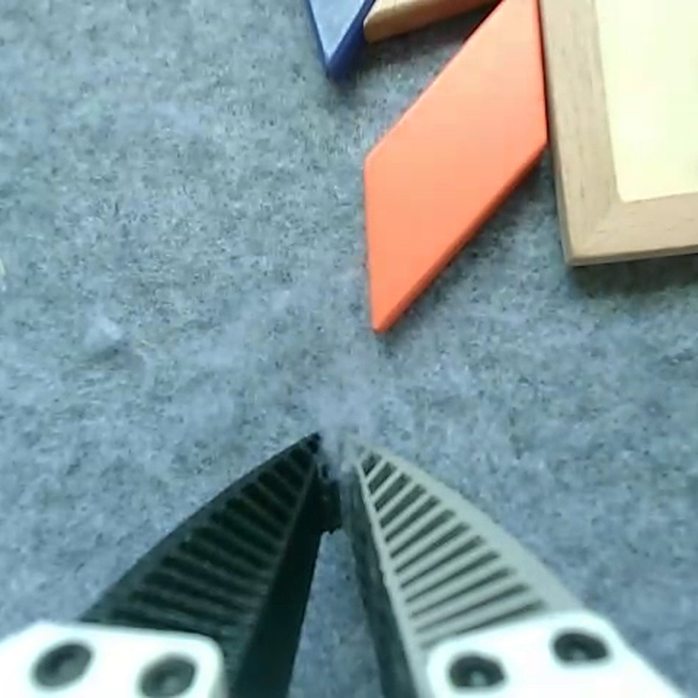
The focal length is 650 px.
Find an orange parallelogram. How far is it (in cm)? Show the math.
Position in the image: (458, 162)
Opposite edges: (401, 118), (501, 204)
Size in the image = sqrt((501 - 401)^2 + (204 - 118)^2) = 132 px
Physical size: about 2.6 cm
Distance = focal length * physical size / size in the image = 650 * 2.6 / 132 = 12.8 cm
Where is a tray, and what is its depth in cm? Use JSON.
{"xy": [598, 218], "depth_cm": 12.5}
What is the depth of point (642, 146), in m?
0.127
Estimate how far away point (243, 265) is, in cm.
14.1
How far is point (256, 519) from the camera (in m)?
0.102
